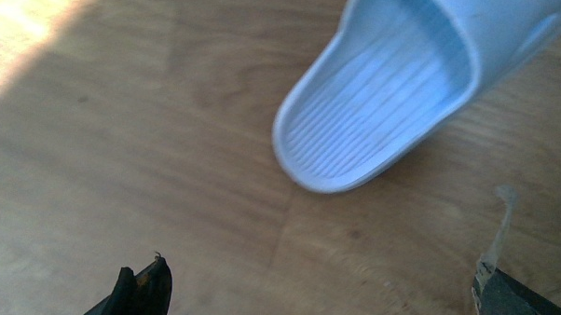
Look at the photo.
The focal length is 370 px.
**The pale blue slide sits on which side of the fingers, left or right?**
right

**Can you tell how far the pale blue slide is from the camera, in cm?**
22.3 cm from the camera.

